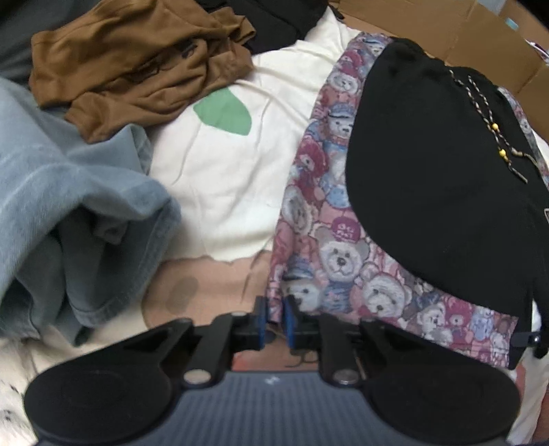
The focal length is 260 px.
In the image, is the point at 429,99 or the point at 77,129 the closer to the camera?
the point at 77,129

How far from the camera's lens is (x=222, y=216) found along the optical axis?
19.2cm

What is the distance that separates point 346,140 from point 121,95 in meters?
0.246

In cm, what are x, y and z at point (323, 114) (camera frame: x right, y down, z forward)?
(4.8, -11.2, 21.5)

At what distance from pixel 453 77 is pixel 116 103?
0.472m

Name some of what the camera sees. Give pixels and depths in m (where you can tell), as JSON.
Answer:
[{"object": "black garment", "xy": [428, 154], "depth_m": 0.218}, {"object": "crumpled brown garment", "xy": [137, 69], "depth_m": 0.204}, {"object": "beaded drawstring", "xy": [494, 126]}, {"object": "teddy-bear print cloth", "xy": [343, 268], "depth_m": 0.176}, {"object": "white sheet", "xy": [223, 189], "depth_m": 0.198}]

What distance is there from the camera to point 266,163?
0.209m

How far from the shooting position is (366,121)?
22.8cm

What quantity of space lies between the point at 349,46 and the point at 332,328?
0.344 m

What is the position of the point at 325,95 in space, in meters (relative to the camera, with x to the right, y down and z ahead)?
(0.053, -0.141, 0.225)

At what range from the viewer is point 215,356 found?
6.5 cm

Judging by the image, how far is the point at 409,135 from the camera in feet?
0.736

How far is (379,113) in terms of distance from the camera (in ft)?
0.760

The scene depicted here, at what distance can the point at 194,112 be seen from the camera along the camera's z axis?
0.216 metres

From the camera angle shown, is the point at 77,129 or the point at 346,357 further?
the point at 77,129

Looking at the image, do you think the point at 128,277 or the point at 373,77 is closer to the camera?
the point at 128,277

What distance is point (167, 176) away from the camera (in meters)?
0.198

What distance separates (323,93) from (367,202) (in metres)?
0.121
